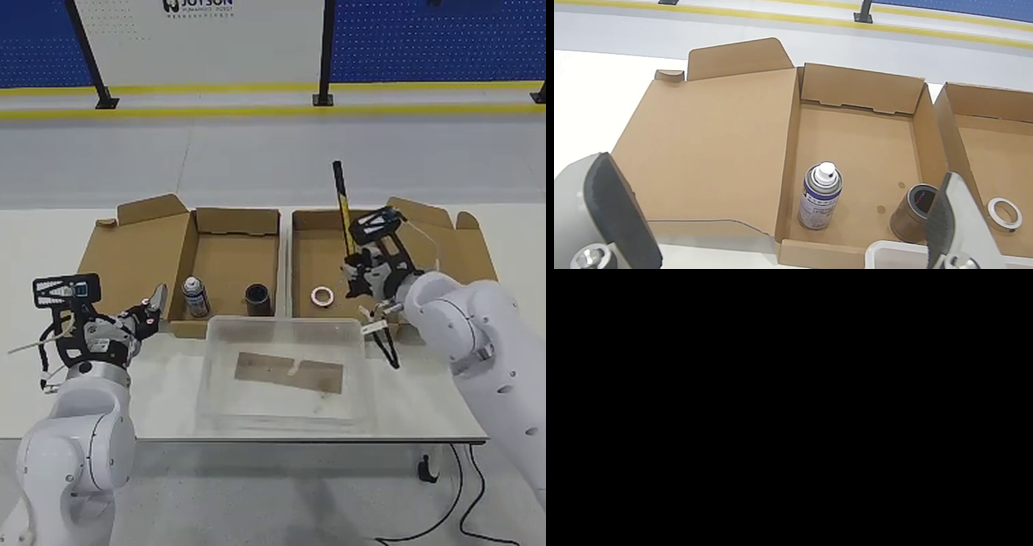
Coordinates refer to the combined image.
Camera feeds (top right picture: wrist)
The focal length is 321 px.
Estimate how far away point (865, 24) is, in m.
2.308
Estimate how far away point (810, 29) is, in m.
2.256
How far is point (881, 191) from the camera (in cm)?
46.9
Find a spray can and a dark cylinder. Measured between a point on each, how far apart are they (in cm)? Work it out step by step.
Spray can: pixel (820, 197), depth ≈ 35.9 cm
Dark cylinder: pixel (912, 222), depth ≈ 39.0 cm
Gap in the image plane ≈ 12.1 cm
Depth gap = 39.0 - 35.9 = 3.1 cm
Total distance = √(gap in the image plane² + depth gap²) = √(12.1² + 3.1²) = 12.5 cm
